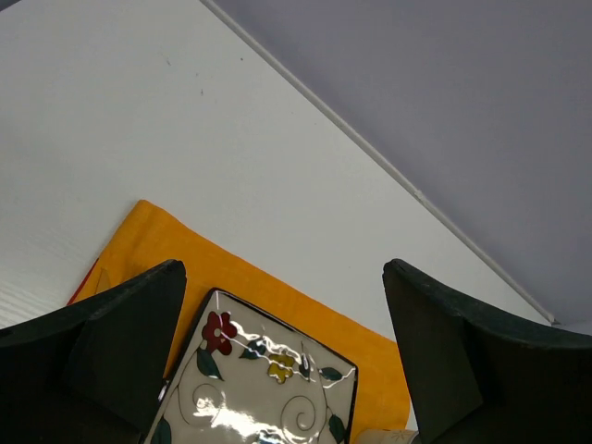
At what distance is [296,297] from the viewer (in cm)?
42.7

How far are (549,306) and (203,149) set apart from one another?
885 millimetres

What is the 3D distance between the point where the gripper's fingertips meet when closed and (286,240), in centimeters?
29.9

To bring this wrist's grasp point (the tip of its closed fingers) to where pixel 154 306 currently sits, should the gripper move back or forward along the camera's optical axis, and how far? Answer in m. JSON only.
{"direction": "back", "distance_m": 0.033}

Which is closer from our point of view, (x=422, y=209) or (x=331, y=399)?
(x=331, y=399)

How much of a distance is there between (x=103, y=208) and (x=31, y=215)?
0.054 m

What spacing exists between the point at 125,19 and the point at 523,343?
497 mm

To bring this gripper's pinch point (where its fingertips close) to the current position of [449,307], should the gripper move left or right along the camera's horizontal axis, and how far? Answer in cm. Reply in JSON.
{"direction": "right", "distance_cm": 4.5}

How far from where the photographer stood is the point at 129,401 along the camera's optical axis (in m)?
0.098

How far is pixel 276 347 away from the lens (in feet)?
1.251

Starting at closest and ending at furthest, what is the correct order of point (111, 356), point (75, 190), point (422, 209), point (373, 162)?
point (111, 356) < point (75, 190) < point (373, 162) < point (422, 209)

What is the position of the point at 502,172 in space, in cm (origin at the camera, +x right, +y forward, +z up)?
(34.5, 60.7, 9.2)

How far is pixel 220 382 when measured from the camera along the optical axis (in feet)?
1.106

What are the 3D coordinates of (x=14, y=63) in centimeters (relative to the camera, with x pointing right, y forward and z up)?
(-25.9, 32.7, 14.9)

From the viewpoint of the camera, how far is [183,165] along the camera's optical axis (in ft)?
1.303

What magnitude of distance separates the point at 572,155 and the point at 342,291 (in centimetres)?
41.5

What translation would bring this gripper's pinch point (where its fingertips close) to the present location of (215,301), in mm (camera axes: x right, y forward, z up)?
(-75, 204, -56)

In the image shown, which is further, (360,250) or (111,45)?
(360,250)

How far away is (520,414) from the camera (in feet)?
0.216

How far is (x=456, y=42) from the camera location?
47.2 cm

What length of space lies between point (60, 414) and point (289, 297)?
35.4cm

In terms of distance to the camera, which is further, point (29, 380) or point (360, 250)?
point (360, 250)

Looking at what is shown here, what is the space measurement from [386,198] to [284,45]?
0.953 ft

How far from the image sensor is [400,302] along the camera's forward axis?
0.435ft

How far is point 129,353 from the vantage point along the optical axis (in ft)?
0.325

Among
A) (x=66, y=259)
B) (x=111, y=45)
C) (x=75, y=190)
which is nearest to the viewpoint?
(x=66, y=259)

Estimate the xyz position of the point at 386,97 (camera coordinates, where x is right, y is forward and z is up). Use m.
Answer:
(0.137, 0.565, 0.203)
